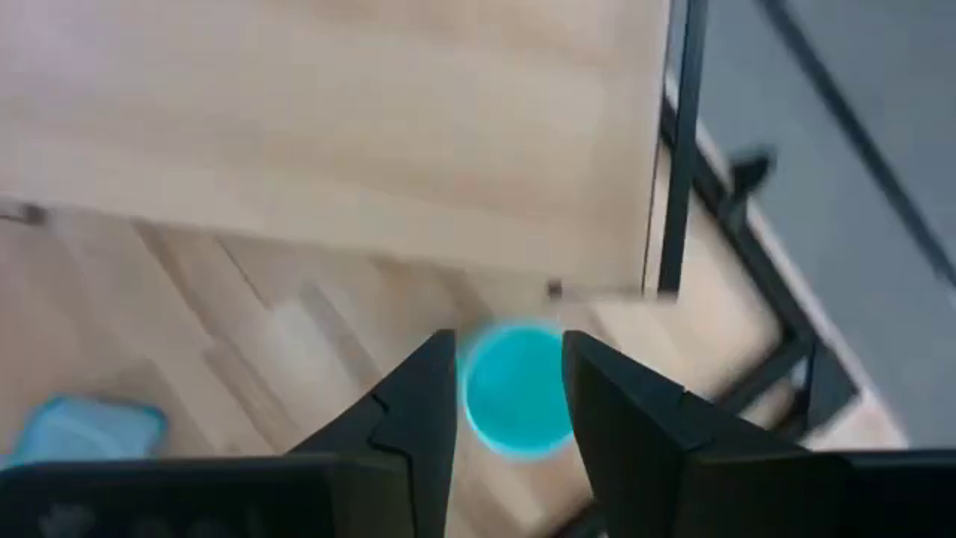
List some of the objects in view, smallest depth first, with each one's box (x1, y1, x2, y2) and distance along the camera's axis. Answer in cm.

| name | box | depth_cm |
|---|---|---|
| light blue plastic container | [0, 396, 167, 469] | 31.7 |
| turquoise cup | [460, 323, 572, 460] | 39.4 |
| black metal frame | [553, 0, 857, 538] | 42.6 |

